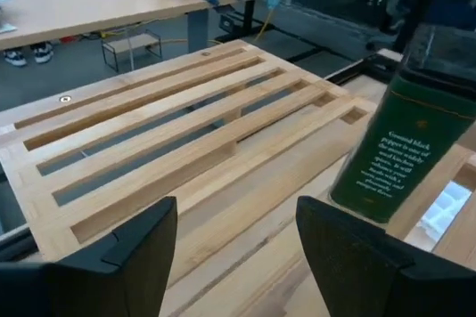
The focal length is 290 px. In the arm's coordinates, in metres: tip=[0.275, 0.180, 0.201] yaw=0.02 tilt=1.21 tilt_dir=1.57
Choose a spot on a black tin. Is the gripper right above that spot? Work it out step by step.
Black tin: pixel (401, 132)
Going straight down, the gripper lands at: (220, 268)
Error right in the image: about 0.070 m
Error up in the image: about 0.027 m
Image right, in the arm's axes = (cos(yaw), sin(yaw)) = (cos(0.02), sin(0.02)) = (1.000, 0.020)
Image up, in the arm's axes = (-sin(yaw), cos(yaw)) = (-0.020, 1.000)
Move = error right * image right + error up * image up = 0.070 * (1.000, 0.020) + 0.027 * (-0.020, 1.000) = (0.069, 0.028) m
Goal = tip + move = (0.275, 0.180) + (0.069, 0.028) = (0.344, 0.208) m
Distance to move = sqrt(0.069^2 + 0.028^2) = 0.074 m
Lined up (within 0.02 m)? 0.074 >= 0.02, so no
